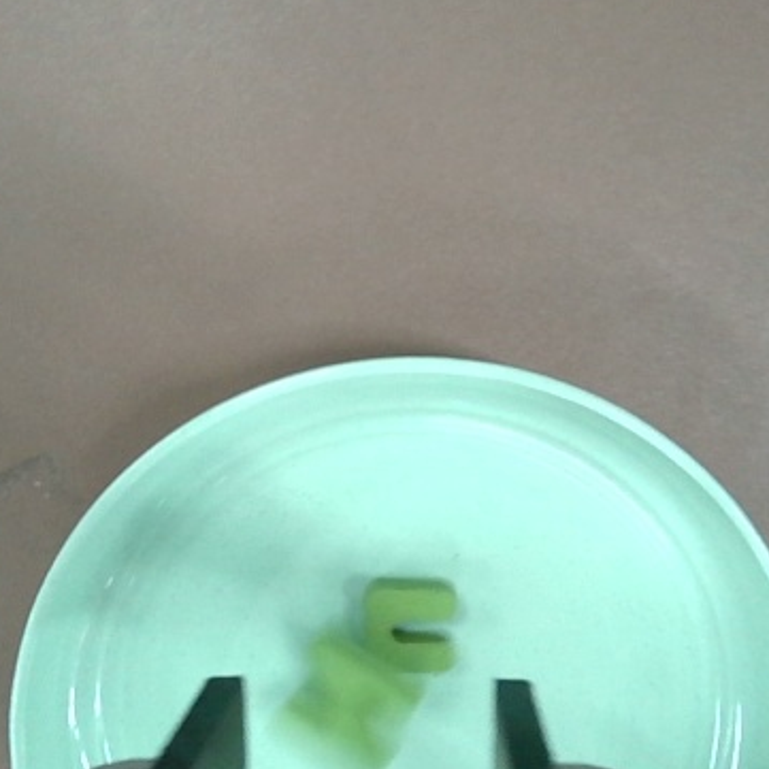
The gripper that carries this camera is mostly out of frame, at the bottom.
How far ahead along the tool axis is the blurred green letter near (348, 701) from the TCP?
Answer: about 4.7 cm
How far ahead along the tool axis is the pale green plate near (646, 537) from the TCP?
Answer: about 4.4 cm
side-to-side offset of the blurred green letter near (348, 701) from fingertips
Answer: left by 0.8 cm
In the image from the wrist camera, what shift lines the gripper up on the pale green plate near (646, 537)?
Answer: right by 6.7 cm and up by 3.5 cm
